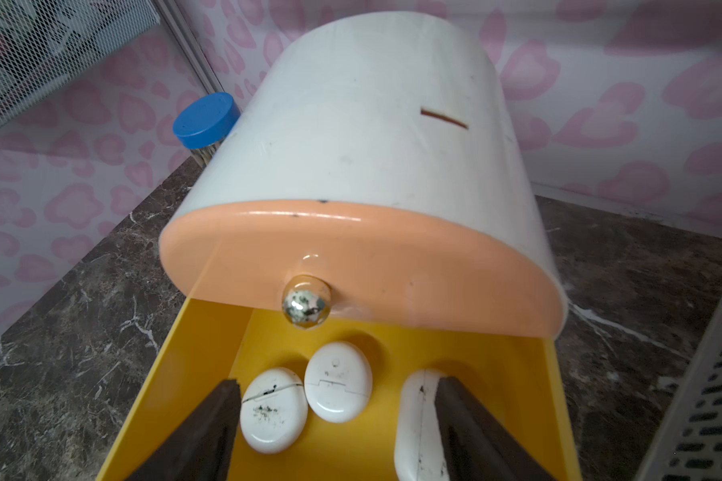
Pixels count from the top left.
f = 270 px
Is the small metal knob inside 5 centimetres of the manipulator's finger tips? (yes/no) Yes
